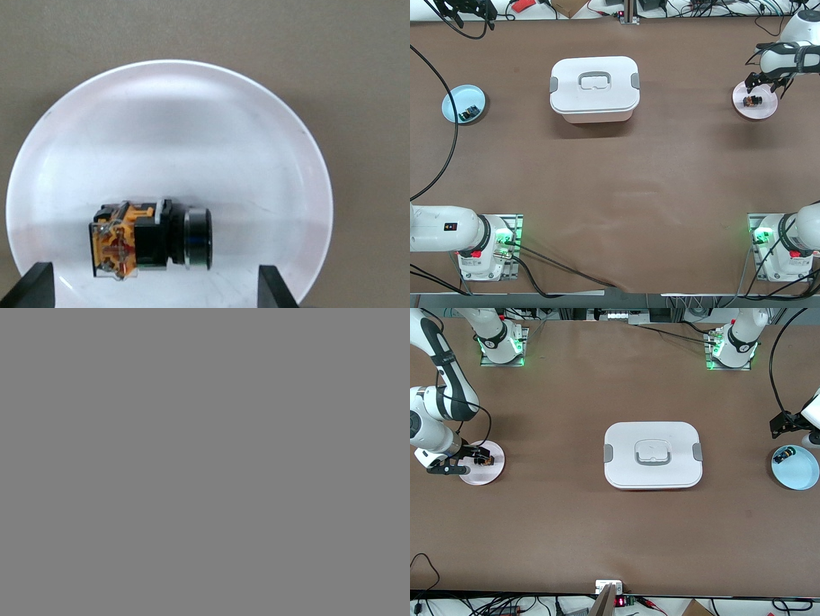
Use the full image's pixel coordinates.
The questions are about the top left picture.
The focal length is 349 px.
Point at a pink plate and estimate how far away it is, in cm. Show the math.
Position in the image: (162, 109)
Opposite edges: (5, 210), (332, 210)
Size in the image = 332 − 5 = 327 px
Actual size ≈ 18.3 cm
Depth = focal length × actual size / size in the image = 349 × 18.3 / 327 = 19.5 cm
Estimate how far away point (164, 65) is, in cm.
17.8
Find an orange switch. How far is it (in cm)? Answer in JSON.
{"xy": [148, 238], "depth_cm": 18.7}
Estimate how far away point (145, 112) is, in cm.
19.8
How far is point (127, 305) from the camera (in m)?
0.228
